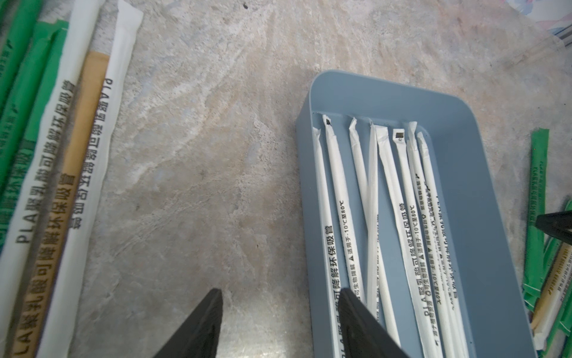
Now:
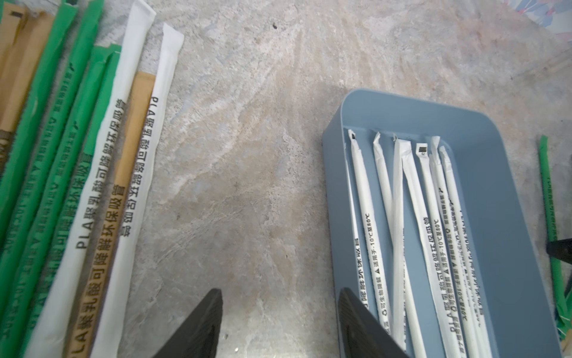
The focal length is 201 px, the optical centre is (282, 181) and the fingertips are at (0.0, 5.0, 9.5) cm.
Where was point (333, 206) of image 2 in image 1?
[306, 194]
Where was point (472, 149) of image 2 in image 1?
[450, 136]
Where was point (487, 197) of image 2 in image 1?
[462, 182]
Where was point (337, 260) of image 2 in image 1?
[310, 249]
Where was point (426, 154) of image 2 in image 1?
[403, 139]
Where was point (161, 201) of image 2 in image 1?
[118, 191]
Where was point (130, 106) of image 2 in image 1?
[80, 88]
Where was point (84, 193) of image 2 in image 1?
[25, 183]
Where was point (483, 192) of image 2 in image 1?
[459, 177]
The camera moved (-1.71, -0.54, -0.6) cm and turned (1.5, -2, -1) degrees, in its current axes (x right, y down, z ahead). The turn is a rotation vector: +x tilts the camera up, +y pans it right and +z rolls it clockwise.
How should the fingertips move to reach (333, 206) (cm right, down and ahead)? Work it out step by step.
In image 1: (306, 194)
Lens distortion: small
Without the rotation = (306, 194) rotated by (-1.5, 2, 1) degrees = (313, 200)
Shift in x = 313 - 333 = -20 px
Pixels from centre = 313 - 282 = 31 px
Depth = (focal length × move right - pixels from centre × move ahead) / shift = (201 × (-1.71) - 31 × (-0.6)) / (-20) = (-343.71 - (-18.6)) / (-20) = -325.11 / (-20) = 16.3 cm
Right of the camera = (x - centre x) × depth / focal length = (333 - 282) × 16.3 / 201 = 4.1 cm
Down from the camera = (y - centre y) × depth / focal length = (206 - 181) × 16.3 / 201 = 2.0 cm
Offset = (right, down, depth) - fingertips = (4.1, 2.0, 16.3) - (0.0, 5.0, 9.5) = (4.1, -3.0, 6.8) cm
Would closing now pinch that exact spot? no
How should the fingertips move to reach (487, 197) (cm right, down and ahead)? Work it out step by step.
In image 1: (462, 182)
Lens distortion: small
Without the rotation = (462, 182) rotated by (-1.5, 2, 1) degrees = (475, 191)
Shift in x = 475 - 487 = -12 px
Pixels from centre = 475 - 282 = 193 px
Depth = (focal length × move right - pixels from centre × move ahead) / shift = (201 × (-1.71) - 193 × (-0.6)) / (-12) = (-343.71 - (-115.8)) / (-12) = -227.91 / (-12) = 19.0 cm
Right of the camera = (x - centre x) × depth / focal length = (487 - 282) × 19.0 / 201 = 19.4 cm
Down from the camera = (y - centre y) × depth / focal length = (197 - 181) × 19.0 / 201 = 1.5 cm
Offset = (right, down, depth) - fingertips = (19.4, 1.5, 19.0) - (0.0, 5.0, 9.5) = (19.4, -3.5, 9.5) cm
Would closing now pinch that exact spot? no
